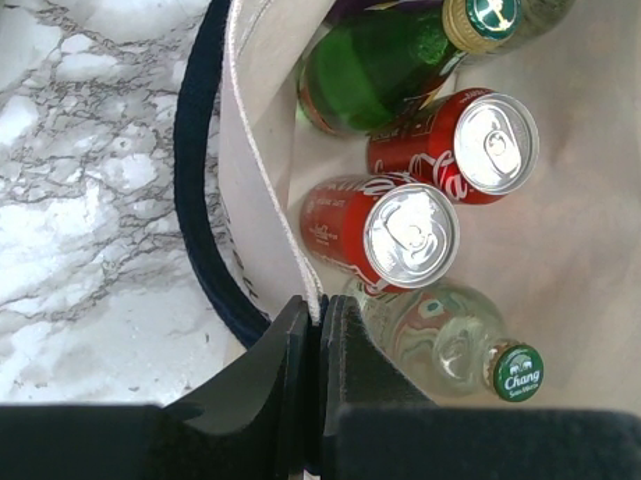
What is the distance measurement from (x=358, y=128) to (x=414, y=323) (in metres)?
0.118

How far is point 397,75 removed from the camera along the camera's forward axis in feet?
0.844

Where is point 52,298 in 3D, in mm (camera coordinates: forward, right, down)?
(339, -163, 36)

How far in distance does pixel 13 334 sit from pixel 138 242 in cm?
9.0

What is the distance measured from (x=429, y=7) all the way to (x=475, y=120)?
0.236 ft

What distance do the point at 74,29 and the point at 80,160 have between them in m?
0.077

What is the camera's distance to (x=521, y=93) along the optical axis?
35.6 centimetres

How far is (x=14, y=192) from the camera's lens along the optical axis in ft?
1.078

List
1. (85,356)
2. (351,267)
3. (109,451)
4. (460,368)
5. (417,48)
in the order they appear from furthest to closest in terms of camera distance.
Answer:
(85,356), (351,267), (460,368), (417,48), (109,451)

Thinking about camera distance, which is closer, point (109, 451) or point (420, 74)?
point (109, 451)

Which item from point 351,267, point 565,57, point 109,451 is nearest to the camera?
point 109,451

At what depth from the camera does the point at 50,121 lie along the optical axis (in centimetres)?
33.1

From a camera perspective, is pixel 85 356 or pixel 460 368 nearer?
pixel 460 368

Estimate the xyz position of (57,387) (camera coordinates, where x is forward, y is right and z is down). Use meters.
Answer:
(0.344, -0.162, 0.091)

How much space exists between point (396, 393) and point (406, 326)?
0.218 m

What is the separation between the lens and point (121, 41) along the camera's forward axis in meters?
0.338

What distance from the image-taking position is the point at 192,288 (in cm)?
36.2

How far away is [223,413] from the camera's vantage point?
0.073 m

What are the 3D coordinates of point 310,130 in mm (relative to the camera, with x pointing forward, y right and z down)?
(368, -7, -74)

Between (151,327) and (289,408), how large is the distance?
302 mm

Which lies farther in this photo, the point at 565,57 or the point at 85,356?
the point at 85,356

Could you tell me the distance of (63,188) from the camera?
1.101 ft

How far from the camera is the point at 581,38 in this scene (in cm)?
30.1
